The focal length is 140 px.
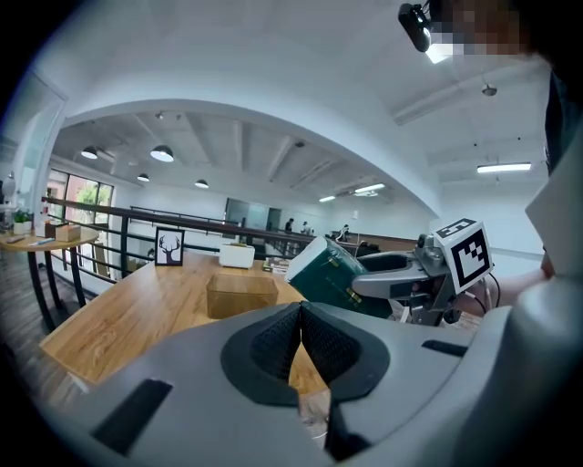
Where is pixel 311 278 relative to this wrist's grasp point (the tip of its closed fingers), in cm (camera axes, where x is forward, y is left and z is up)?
(7.1, -1.4, -0.8)

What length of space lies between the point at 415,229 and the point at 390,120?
136.38 inches

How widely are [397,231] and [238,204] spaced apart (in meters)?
6.439

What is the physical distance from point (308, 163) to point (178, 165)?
544.7 centimetres

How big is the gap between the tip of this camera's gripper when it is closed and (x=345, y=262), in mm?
90

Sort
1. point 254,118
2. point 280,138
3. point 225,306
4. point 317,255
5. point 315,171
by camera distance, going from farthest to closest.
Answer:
point 315,171 > point 280,138 > point 254,118 > point 225,306 > point 317,255

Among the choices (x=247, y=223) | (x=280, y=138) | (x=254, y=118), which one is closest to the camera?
(x=254, y=118)

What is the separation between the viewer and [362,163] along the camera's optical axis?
5.606 ft

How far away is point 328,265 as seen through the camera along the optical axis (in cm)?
17.6

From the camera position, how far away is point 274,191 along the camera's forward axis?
6125 mm

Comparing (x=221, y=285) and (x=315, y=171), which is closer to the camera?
(x=221, y=285)

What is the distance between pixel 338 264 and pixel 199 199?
259.37 inches

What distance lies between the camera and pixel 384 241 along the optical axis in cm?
459.5

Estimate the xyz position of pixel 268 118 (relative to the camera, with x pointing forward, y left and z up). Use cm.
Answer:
(117.1, 28.7, 119.4)

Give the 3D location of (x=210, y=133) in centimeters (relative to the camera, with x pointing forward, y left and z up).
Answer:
(329.1, 260.8, 306.1)

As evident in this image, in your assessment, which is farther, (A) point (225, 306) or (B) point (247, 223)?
(B) point (247, 223)

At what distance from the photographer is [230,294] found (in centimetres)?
35.6

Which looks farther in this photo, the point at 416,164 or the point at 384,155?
the point at 416,164

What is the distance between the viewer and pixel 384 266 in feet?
0.727

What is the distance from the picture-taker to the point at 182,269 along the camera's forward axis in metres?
0.590

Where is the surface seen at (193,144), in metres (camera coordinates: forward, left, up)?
(3.561, 3.467, 3.011)

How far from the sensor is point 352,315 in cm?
8.2

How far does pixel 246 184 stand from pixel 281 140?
9.180 feet

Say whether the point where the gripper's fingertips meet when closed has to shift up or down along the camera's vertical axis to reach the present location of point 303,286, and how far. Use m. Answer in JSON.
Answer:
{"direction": "down", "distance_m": 0.021}

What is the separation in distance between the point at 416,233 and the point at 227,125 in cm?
657.9

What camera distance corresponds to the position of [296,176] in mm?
5575

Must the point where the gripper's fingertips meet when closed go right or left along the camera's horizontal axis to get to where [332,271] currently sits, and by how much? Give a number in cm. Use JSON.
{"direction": "right", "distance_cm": 4.1}
